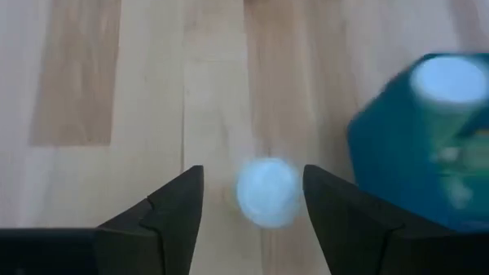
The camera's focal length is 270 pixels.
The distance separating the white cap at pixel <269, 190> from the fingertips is 1 cm.
